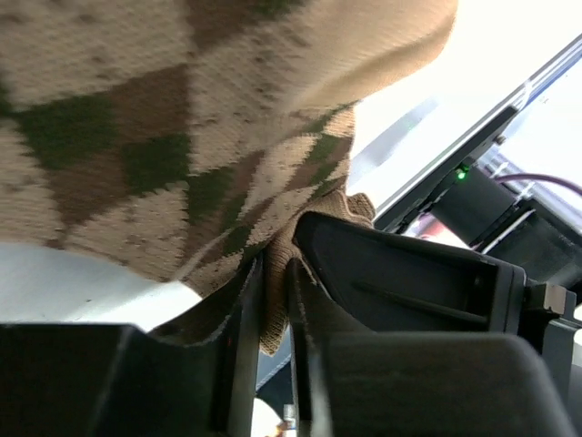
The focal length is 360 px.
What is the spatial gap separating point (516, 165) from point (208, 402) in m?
0.726

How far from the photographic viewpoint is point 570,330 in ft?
0.392

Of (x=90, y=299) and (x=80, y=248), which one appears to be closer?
(x=80, y=248)

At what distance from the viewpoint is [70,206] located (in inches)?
2.77

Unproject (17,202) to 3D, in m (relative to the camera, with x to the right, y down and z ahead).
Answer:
(-0.049, -0.003, 0.063)

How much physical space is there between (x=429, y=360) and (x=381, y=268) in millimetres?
114

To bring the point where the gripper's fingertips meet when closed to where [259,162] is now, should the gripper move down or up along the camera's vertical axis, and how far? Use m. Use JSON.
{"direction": "up", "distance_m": 0.033}

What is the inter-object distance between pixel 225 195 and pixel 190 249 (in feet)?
0.074

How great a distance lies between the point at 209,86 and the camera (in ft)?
0.228

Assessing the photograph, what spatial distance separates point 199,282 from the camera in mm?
131

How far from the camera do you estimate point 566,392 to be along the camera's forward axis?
0.115m

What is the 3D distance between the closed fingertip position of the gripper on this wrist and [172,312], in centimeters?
4.9

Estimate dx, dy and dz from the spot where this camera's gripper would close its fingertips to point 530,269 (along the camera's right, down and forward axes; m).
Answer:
(0.202, 0.022, 0.137)

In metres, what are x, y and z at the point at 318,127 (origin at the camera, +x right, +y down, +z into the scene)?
(0.008, -0.027, 0.103)

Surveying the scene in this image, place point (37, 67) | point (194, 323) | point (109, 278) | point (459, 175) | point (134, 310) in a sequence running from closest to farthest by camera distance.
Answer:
point (37, 67) < point (194, 323) < point (109, 278) < point (134, 310) < point (459, 175)

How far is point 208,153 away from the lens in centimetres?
8.3

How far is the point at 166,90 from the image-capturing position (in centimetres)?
6.5

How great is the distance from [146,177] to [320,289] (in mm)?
57

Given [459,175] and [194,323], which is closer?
[194,323]

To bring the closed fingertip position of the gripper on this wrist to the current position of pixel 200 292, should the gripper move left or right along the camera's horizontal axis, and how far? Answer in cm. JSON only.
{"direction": "left", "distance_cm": 2.9}

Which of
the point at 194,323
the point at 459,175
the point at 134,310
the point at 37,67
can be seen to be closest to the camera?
the point at 37,67

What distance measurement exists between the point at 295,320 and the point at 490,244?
298mm

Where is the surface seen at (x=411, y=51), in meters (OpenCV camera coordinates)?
(0.029, -0.040, 0.084)

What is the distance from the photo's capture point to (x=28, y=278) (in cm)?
7.9

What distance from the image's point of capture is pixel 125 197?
7.7 cm

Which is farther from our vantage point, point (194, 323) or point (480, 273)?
point (480, 273)

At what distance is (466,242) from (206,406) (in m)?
0.331
